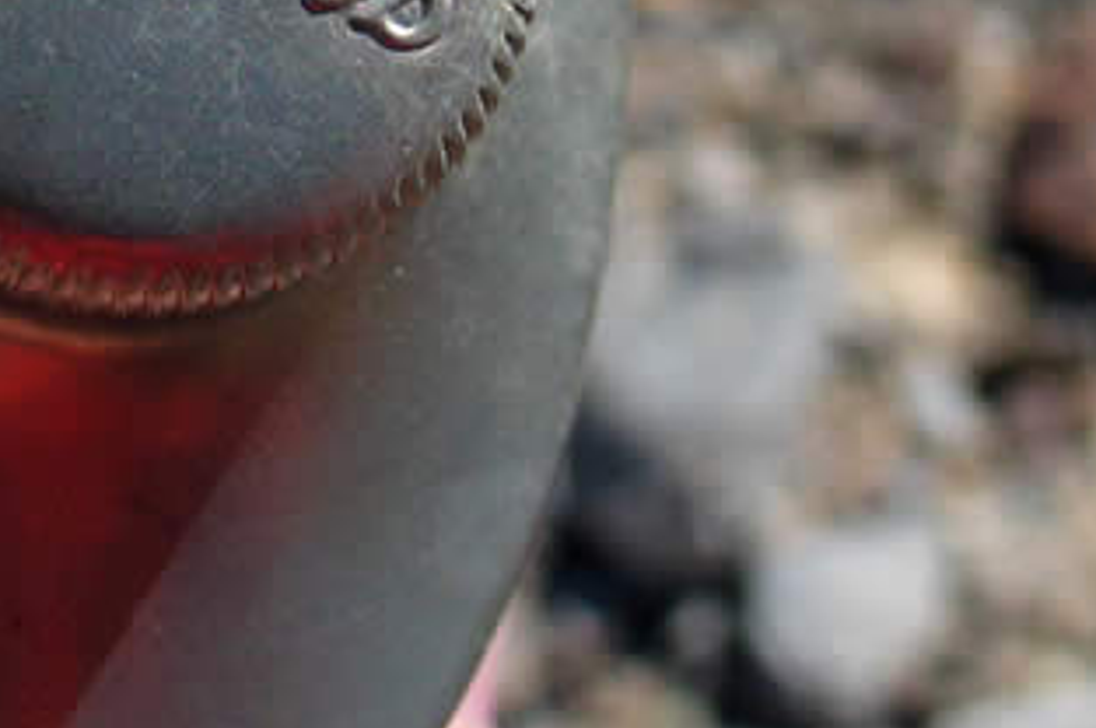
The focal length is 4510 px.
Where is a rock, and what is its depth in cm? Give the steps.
Position in the image: (698, 397)
Edges: (635, 579), (761, 225)
Size in pixels = √((761 - 635)² + (579 - 225)²) = 376 px
Actual size ≈ 3.7 cm
Distance from the camera = focal length × actual size / size in pixels = 4510 × 3.7 / 376 = 44.4 cm
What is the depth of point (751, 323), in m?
0.450
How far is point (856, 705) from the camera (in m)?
0.423
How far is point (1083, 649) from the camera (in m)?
0.427
